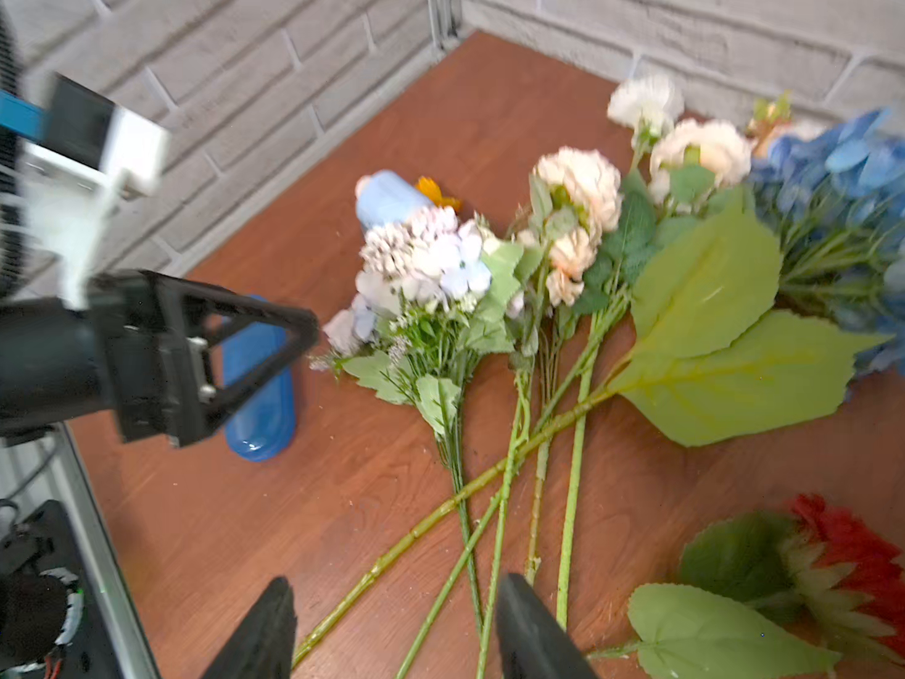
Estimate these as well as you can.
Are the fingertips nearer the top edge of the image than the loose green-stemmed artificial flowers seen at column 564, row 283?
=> no
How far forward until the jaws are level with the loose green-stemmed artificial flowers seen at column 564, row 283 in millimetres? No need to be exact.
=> 258 millimetres
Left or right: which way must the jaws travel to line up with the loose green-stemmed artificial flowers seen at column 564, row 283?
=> right
